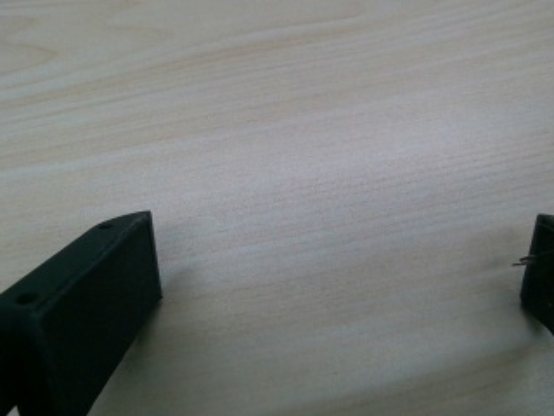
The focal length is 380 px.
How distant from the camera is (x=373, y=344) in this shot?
9.3 centimetres

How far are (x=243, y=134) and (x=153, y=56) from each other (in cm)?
5.0

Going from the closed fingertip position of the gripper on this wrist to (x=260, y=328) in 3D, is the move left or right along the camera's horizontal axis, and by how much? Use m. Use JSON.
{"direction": "left", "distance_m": 0.023}

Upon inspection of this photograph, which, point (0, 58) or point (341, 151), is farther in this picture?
point (0, 58)

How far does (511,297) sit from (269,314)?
65mm

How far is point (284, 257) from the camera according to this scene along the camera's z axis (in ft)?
0.344

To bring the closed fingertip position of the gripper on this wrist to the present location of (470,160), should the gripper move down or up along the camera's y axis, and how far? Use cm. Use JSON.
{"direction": "up", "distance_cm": 2.3}

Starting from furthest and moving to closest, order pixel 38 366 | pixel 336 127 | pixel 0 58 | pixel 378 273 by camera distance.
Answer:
1. pixel 0 58
2. pixel 336 127
3. pixel 378 273
4. pixel 38 366

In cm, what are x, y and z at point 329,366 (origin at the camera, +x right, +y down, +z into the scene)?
(1.3, 3.9, 9.2)

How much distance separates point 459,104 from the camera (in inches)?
4.83

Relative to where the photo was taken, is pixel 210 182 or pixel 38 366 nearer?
pixel 38 366

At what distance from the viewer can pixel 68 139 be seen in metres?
0.128

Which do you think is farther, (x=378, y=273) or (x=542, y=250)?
(x=378, y=273)

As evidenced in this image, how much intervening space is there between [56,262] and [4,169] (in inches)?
3.02

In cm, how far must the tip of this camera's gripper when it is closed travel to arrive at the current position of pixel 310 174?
2.0

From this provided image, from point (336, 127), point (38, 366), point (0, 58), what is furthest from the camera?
point (0, 58)

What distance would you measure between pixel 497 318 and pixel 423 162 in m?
0.049

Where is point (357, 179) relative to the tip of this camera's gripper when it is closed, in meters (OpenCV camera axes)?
(0.006, -0.016, 0.001)

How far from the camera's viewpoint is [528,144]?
0.114 metres

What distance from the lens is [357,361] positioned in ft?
0.302

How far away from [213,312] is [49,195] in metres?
0.064

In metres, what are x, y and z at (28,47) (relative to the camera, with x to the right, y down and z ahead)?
(-0.092, -0.060, 0.147)

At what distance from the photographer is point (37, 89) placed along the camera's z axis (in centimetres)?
13.8

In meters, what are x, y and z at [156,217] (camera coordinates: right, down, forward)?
(-0.035, 0.003, 0.114)

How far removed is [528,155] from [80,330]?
12.7 centimetres

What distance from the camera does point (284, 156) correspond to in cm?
11.9

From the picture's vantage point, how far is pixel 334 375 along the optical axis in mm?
91
